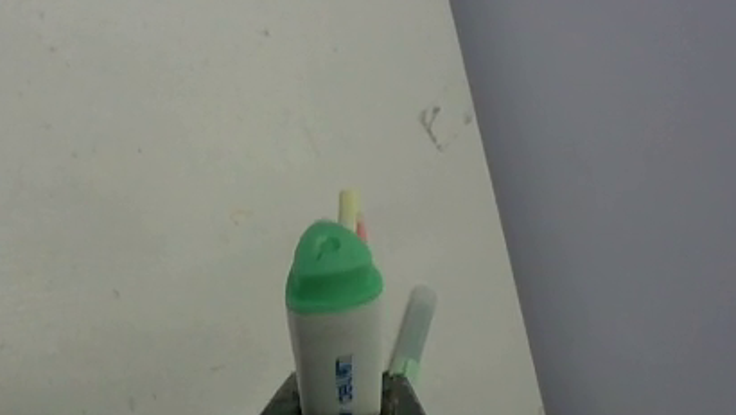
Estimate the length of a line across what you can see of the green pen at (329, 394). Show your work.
Physical span ≈ 1.4 cm
Endpoints: (298, 394), (381, 394)
Span in pixels = 381 - 298 = 83 px
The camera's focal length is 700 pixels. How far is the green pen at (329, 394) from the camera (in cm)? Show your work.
Distance from the camera = focal length · physical span / span in pixels = 700 · 1.4 / 83 = 11.8 cm
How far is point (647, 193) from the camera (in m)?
0.723
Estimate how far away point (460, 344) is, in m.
0.663
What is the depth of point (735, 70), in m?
0.658
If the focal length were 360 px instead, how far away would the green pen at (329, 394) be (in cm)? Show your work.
Distance from the camera = focal length · physical span / span in pixels = 360 · 1.4 / 83 = 6.1 cm
